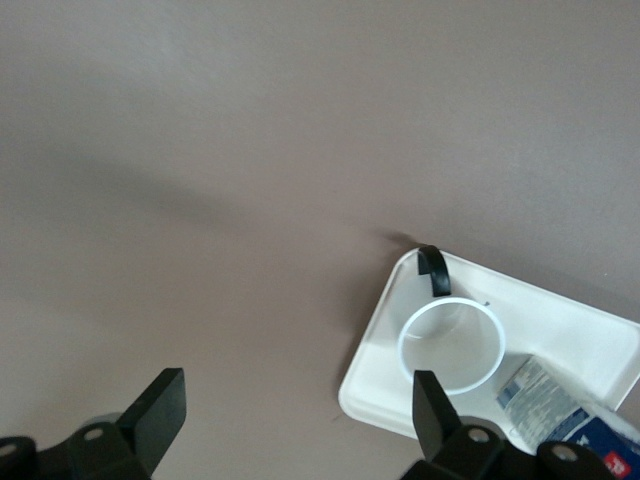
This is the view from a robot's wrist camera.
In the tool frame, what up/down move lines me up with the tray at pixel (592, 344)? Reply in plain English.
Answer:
Move 2.8 in down.
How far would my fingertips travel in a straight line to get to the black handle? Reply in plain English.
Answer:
About 8.0 in straight-line.
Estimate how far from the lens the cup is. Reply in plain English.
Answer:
16.1 in.
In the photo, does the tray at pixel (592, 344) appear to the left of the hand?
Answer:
No
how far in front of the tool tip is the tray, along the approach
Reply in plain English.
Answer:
10.0 in ahead.
